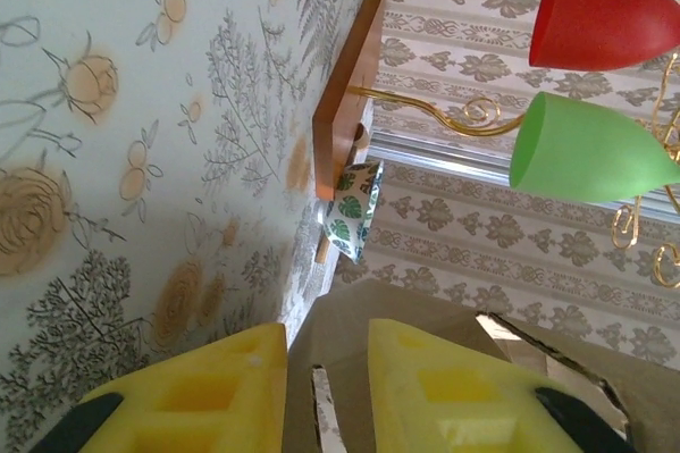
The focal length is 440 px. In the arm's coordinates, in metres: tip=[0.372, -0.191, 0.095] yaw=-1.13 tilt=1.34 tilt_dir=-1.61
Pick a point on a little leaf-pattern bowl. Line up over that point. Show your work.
Little leaf-pattern bowl: pixel (347, 217)
Going straight down, the gripper lands at: (14, 262)
Error right in the picture ≈ 0.217 m
Error up in the picture ≈ -0.292 m (as if seen from straight overhead; perspective puts the point's pixel above the landing spot)
Picture right, in the arm's axes = (cos(yaw), sin(yaw)) = (cos(-1.13), sin(-1.13)) = (0.427, -0.904)
Picture up, in the arm's axes = (-sin(yaw), cos(yaw)) = (0.904, 0.427)
Move = error right · picture right + error up · picture up = 0.217 · (0.427, -0.904) + (-0.292) · (0.904, 0.427) = (-0.171, -0.321) m
New position = tip + move = (0.372, -0.191) + (-0.171, -0.321) = (0.201, -0.512) m
Distance to move = √((-0.171)² + (-0.321)²) = 0.364 m
Lined up to begin with (within 0.02 m)? 0.364 ≥ 0.02, so no
